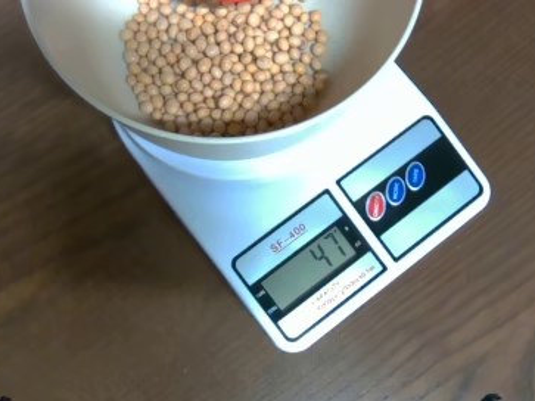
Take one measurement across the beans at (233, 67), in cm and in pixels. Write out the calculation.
Physical size ≈ 10.3 cm
Endpoints: (126, 67), (324, 67)
Size in the image = 324 - 126 = 198 px
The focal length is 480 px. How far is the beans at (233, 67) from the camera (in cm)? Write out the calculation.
Depth = focal length × physical size / size in the image = 480 × 10.3 / 198 = 25.0 cm
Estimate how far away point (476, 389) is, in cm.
26.5
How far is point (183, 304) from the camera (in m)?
0.27
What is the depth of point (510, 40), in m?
0.30
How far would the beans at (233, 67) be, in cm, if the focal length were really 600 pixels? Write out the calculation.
Depth = focal length × physical size / size in the image = 600 × 10.3 / 198 = 31.2 cm
